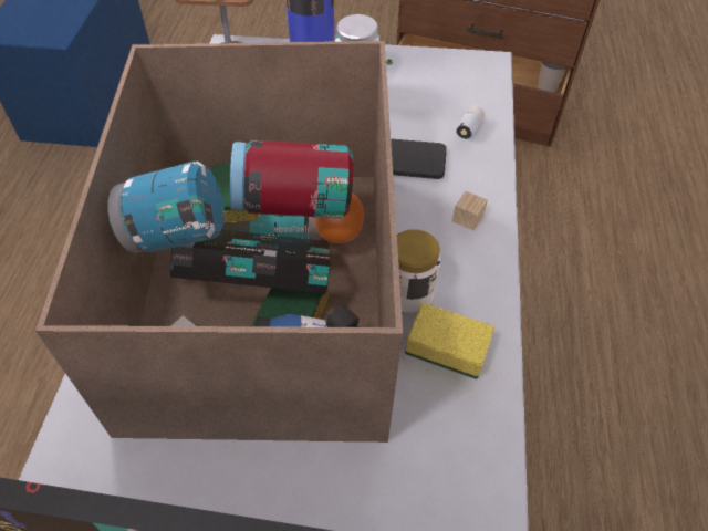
> Tell me which of the point at (20, 133) and the box at pixel (254, 261) is more distant from the lens.
(a) the box at pixel (254, 261)
(b) the point at (20, 133)
b
> Please report the distance between the lens and the sponge at pixel (449, 340).
(a) 4.789 metres
(b) 2.566 metres
(c) 1.375 metres
(d) 0.737 metres
d
> What's the z-distance of the jar at pixel (291, 178) from the camera?
(a) 1.593 metres
(b) 1.042 metres
(c) 0.682 metres
c
> Depth check: is the point at (680, 89) in front of the battery at pixel (470, 122) from the camera's point of view?
(a) Yes
(b) No
b
> Where along the depth axis is the point at (292, 240), counting from the camera?
(a) 0.143 metres
(b) 0.251 metres
(c) 0.775 metres
(d) 0.441 metres
c
> At what distance from the camera does the point at (665, 167) appear?
(a) 1.342 metres
(b) 2.265 metres
b
> distance from camera to the point at (209, 266)?
(a) 0.701 metres
(b) 1.293 metres
a
> how far away is the point at (639, 444) from the camera in this shot
(a) 4.034 metres
(b) 2.593 metres
(c) 1.667 metres
c
